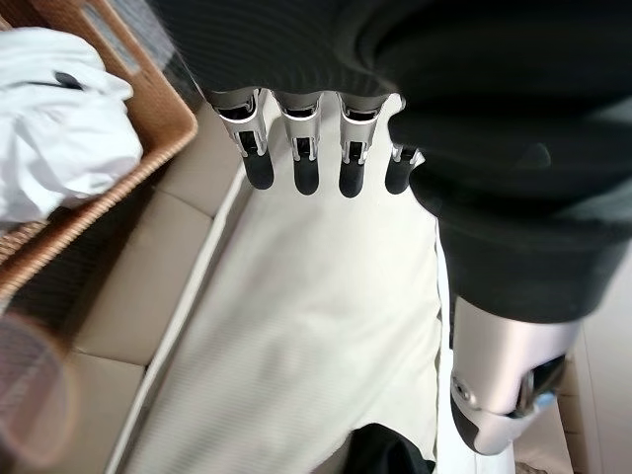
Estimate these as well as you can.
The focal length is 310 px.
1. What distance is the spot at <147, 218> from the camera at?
about 411 millimetres
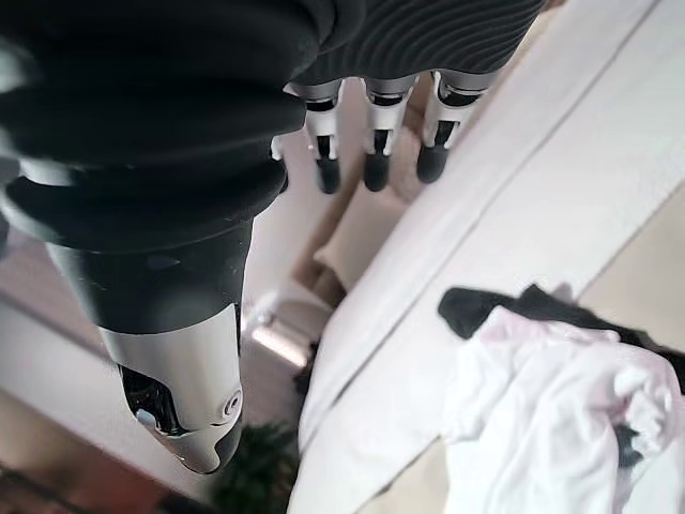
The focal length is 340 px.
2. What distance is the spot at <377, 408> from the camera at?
about 704 millimetres
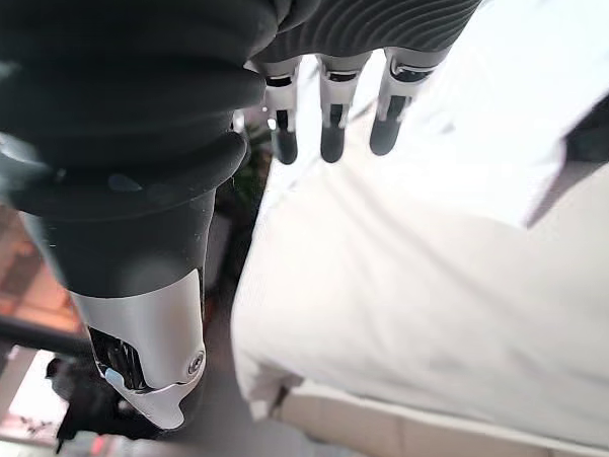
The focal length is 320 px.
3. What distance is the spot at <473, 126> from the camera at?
about 351 millimetres
